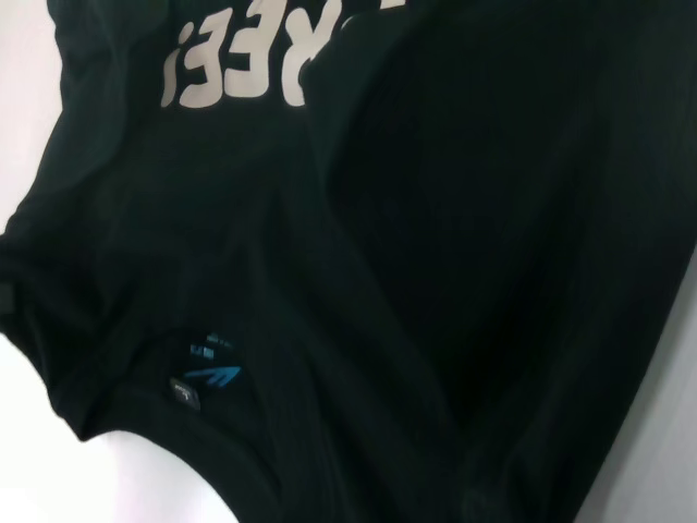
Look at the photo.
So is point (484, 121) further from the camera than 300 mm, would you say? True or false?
False
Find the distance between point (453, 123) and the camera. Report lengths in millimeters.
Approx. 207 mm
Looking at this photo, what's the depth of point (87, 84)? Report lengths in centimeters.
Approx. 42.9 cm
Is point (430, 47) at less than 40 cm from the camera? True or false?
True
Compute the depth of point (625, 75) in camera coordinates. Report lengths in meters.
Approx. 0.202 m
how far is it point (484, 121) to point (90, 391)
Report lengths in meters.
Approx. 0.276 m
